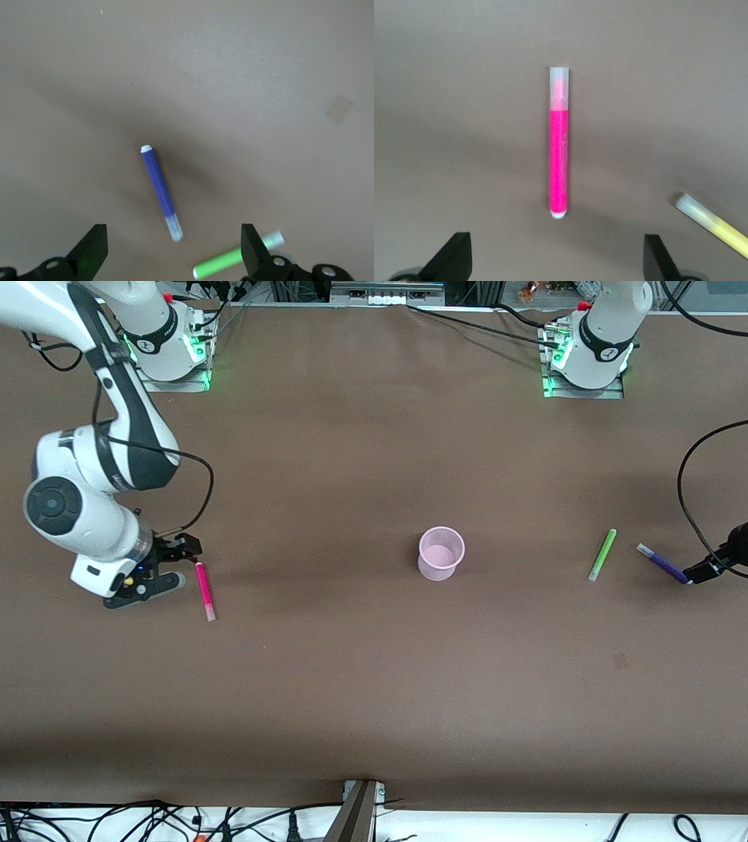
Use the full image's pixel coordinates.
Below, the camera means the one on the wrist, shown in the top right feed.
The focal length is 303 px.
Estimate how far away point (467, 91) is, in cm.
26.1
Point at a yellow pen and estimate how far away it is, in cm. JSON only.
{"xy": [735, 240], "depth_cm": 27.0}
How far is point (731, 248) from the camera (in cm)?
28.2
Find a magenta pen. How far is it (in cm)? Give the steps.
Pixel: (558, 142)
Opposite edges: (559, 67), (559, 218)
Span in the image = 218 - 67 = 151 px
Physical span ≈ 13.4 cm
Distance = focal length * physical span / span in the image = 303 * 13.4 / 151 = 26.9 cm
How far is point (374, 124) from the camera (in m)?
0.270
